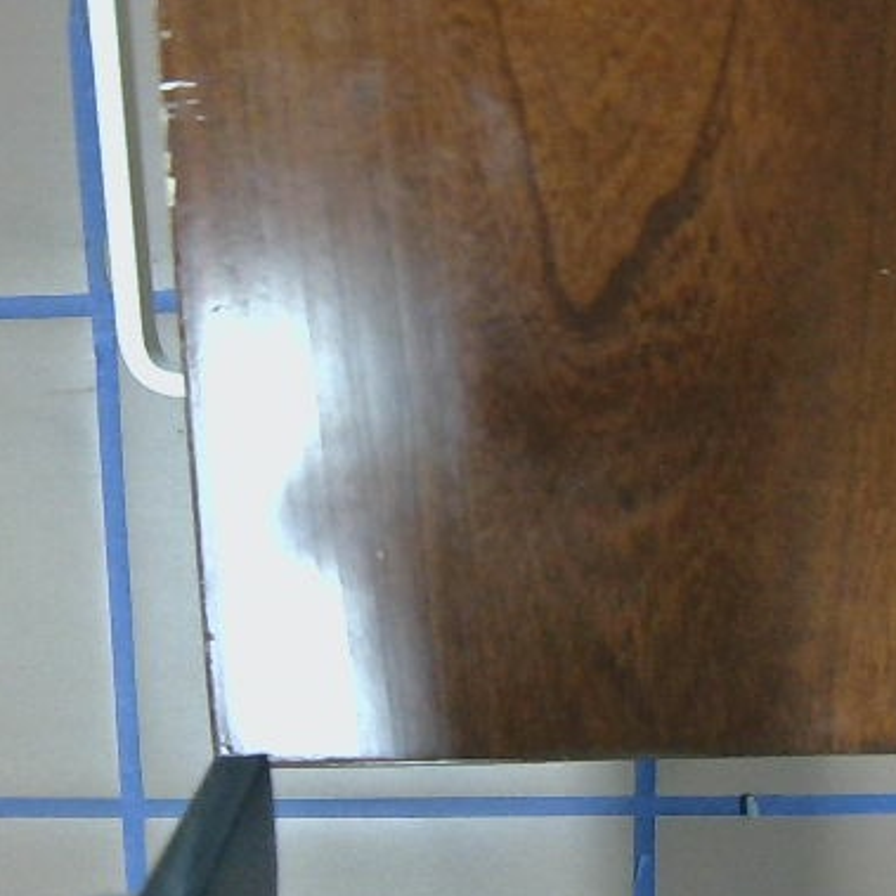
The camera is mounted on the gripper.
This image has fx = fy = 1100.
Q: how far are the fingertips from the white handle? Answer in a sentence.
Answer: The white handle sits 8.7in from the gripper's fingertips.
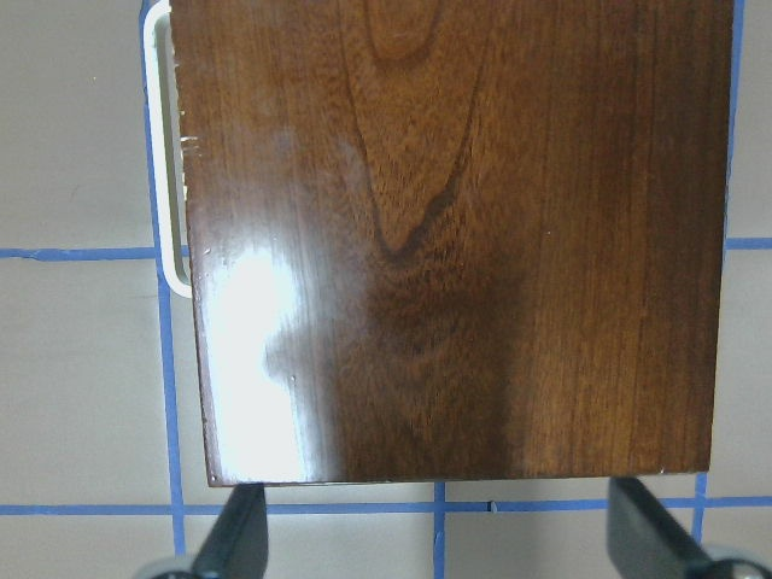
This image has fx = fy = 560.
Q: how far are the fingertips from the white handle seen at (159, 77)? Answer in a sentence.
Answer: The white handle seen at (159, 77) sits 10.8in from the gripper's fingertips.
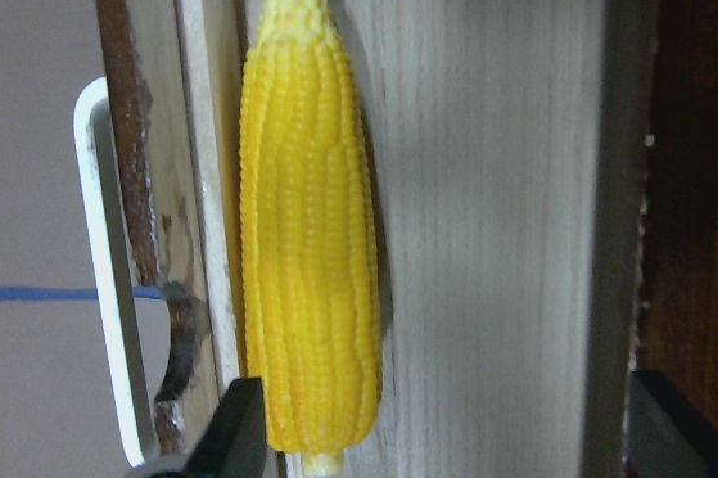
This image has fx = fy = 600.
Q: how far are the fingertips from the white handle? Answer in a sentence.
Answer: The white handle sits 5.9in from the gripper's fingertips.
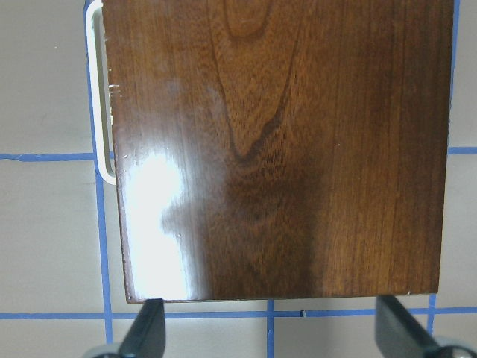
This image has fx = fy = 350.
Q: how far are the fingertips from the white handle? Answer in a sentence.
Answer: The white handle sits 11.4in from the gripper's fingertips.
